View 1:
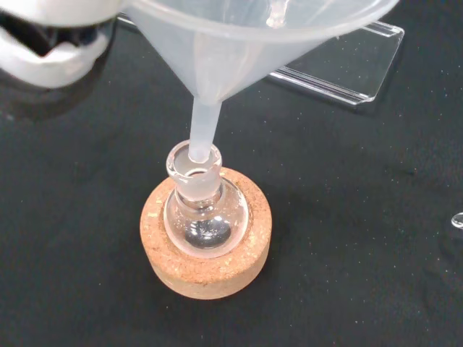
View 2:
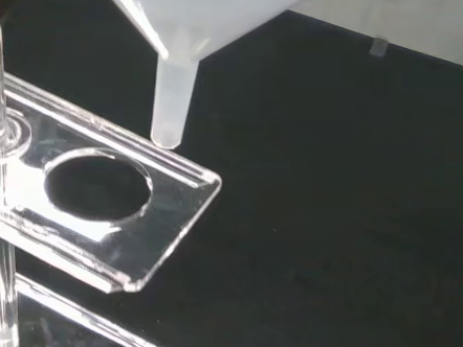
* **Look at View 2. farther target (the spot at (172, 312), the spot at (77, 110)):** spot at (172, 312)
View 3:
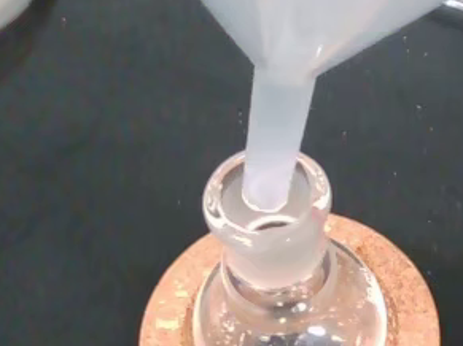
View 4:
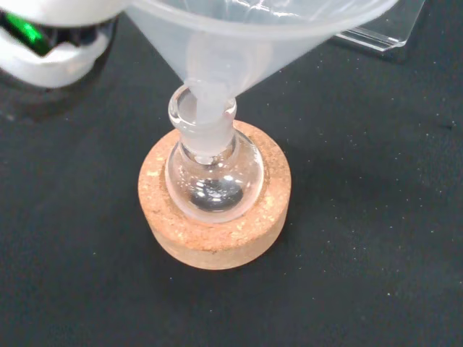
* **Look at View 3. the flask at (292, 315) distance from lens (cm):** 23
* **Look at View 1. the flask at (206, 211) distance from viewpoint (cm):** 24
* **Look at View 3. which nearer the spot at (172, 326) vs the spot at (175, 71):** spot at (172, 326)
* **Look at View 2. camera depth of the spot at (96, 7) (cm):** 72
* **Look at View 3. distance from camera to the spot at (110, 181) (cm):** 32
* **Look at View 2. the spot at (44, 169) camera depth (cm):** 27
